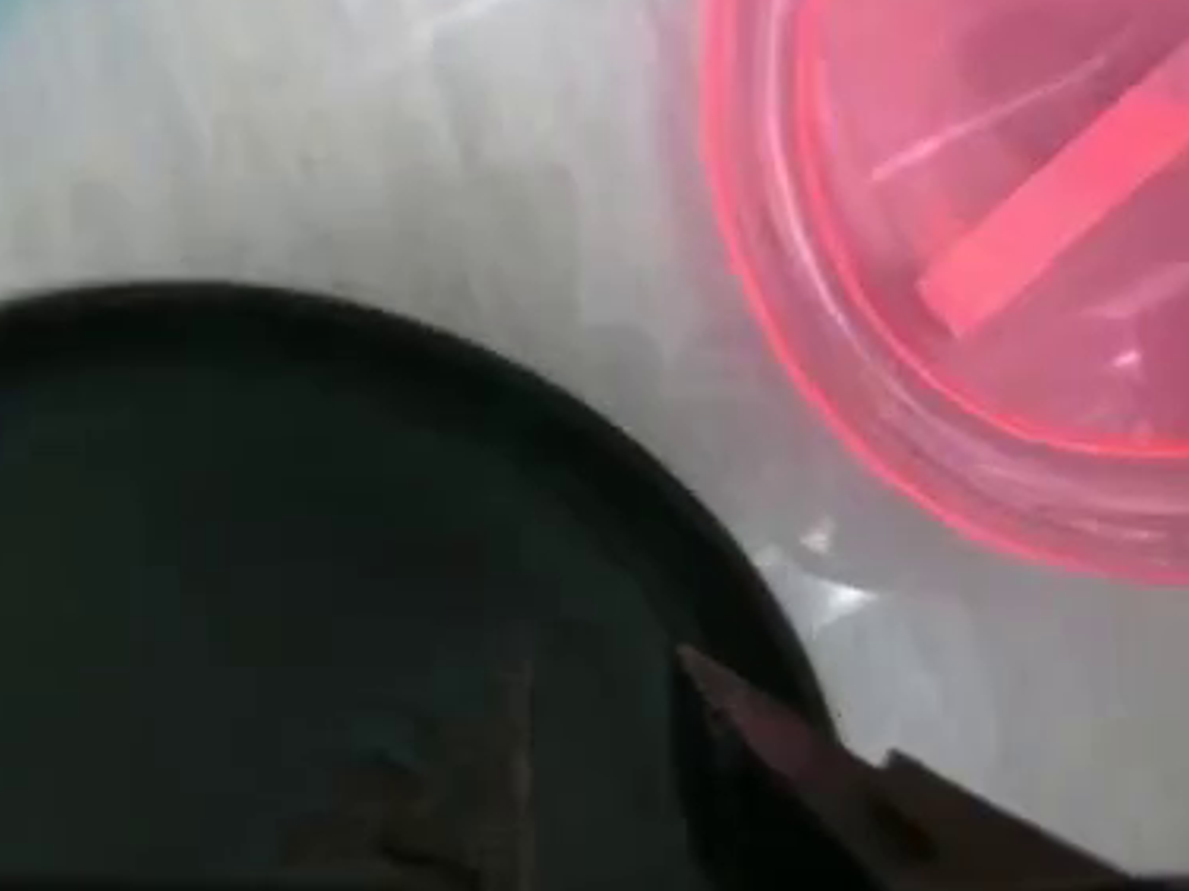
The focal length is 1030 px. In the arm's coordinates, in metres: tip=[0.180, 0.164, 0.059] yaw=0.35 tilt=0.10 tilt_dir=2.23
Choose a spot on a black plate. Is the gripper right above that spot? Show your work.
Black plate: pixel (105, 605)
Where the gripper would land: (572, 516)
Error right in the picture ≈ -0.072 m
Error up in the picture ≈ -0.014 m
Picture right, in the arm's axes = (cos(yaw), sin(yaw)) = (cos(0.35), sin(0.35)) = (0.939, 0.343)
Picture up, in the arm's axes = (-sin(yaw), cos(yaw)) = (-0.343, 0.939)
Move = error right × picture right + error up × picture up = -0.072 × (0.939, 0.343) + (-0.014) × (-0.343, 0.939) = (-0.063, -0.038) m
New position = tip + move = (0.180, 0.164) + (-0.063, -0.038) = (0.117, 0.126) m
Length of the move = √((-0.063)² + (-0.038)²) = 0.074 m
Lined up (within 0.02 m)? 0.074 ≥ 0.02, so no
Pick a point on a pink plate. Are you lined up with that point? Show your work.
Pink plate: pixel (1086, 225)
Where the gripper would land: (572, 516)
Error right in the picture ≈ 0.079 m
Error up in the picture ≈ 0.045 m
Picture right, in the arm's axes = (cos(yaw), sin(yaw)) = (cos(0.35), sin(0.35)) = (0.939, 0.343)
Picture up, in the arm's axes = (-sin(yaw), cos(yaw)) = (-0.343, 0.939)
Move = error right × picture right + error up × picture up = 0.079 × (0.939, 0.343) + 0.045 × (-0.343, 0.939) = (0.059, 0.069) m
New position = tip + move = (0.180, 0.164) + (0.059, 0.069) = (0.239, 0.233) m
Length of the move = √(0.059² + 0.069²) = 0.091 m
Lined up (within 0.02 m)? 0.091 ≥ 0.02, so no
